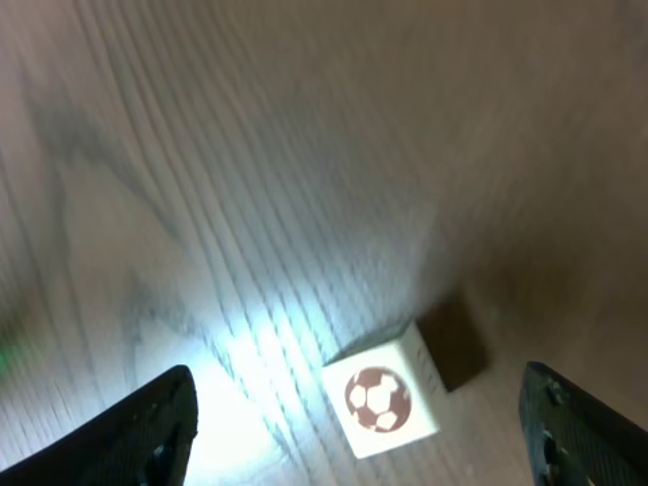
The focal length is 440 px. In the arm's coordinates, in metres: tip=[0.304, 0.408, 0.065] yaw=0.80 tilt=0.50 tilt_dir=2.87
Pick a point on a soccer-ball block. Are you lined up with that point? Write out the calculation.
Soccer-ball block: pixel (382, 382)
Spot straight below the gripper: (382, 357)
Error right in the image: about -0.001 m
Error up in the image: about -0.008 m
Image right, in the arm's axes = (cos(yaw), sin(yaw)) = (cos(0.80), sin(0.80)) = (0.697, 0.717)
Image up, in the arm's axes = (-sin(yaw), cos(yaw)) = (-0.717, 0.697)
Move = error right * image right + error up * image up = -0.001 * (0.697, 0.717) + (-0.008) * (-0.717, 0.697) = (0.005, -0.006) m
Goal = tip + move = (0.304, 0.408) + (0.005, -0.006) = (0.309, 0.402) m
Length of the move = sqrt(0.005^2 + (-0.006)^2) = 0.008 m
Lined up (within 0.02 m)? 0.008 < 0.02, so yes
